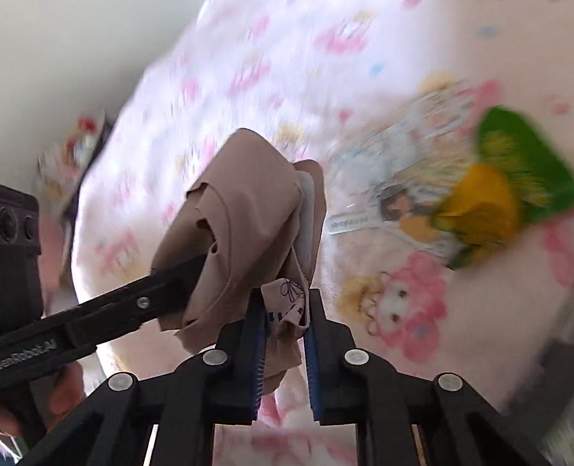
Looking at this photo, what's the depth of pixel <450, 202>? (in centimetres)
21.4 cm
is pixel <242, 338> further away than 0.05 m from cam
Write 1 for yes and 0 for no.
1
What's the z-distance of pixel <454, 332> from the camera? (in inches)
8.2 in
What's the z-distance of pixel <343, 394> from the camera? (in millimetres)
74 mm
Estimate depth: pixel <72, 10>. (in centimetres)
113.6 cm
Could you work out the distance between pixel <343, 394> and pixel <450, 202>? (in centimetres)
19.1 cm
